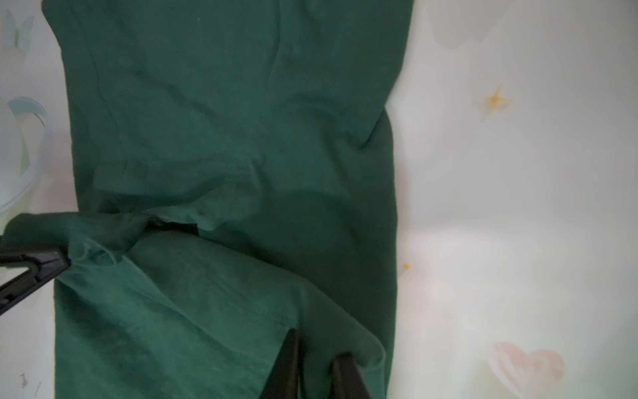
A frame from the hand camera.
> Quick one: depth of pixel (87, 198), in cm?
roughly 19.7 cm
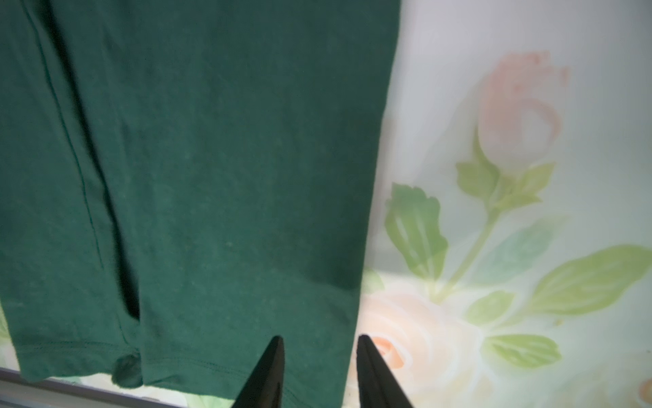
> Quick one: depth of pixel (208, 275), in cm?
roughly 13.8 cm
